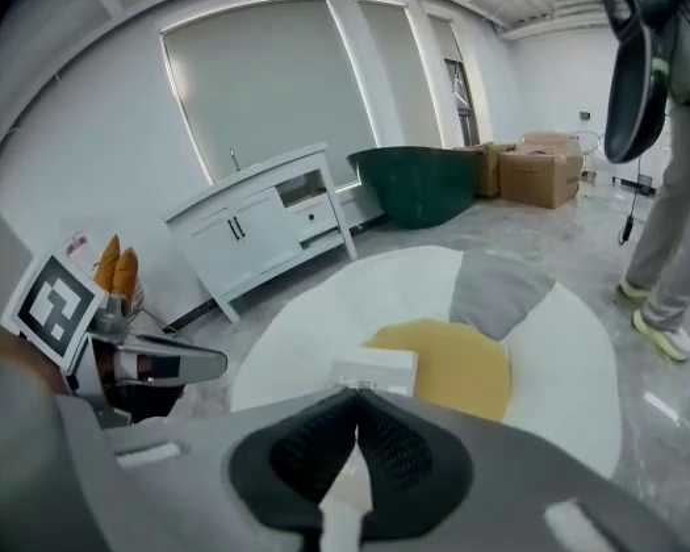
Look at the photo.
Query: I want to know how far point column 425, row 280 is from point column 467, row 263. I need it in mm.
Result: around 147 mm
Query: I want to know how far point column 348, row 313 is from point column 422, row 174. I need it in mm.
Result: around 1125 mm
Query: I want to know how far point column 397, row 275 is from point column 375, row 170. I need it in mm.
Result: around 961 mm
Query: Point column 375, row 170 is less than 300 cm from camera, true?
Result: yes
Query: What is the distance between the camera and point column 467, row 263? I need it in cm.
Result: around 55.6 cm
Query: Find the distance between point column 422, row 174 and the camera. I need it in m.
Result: around 1.201 m
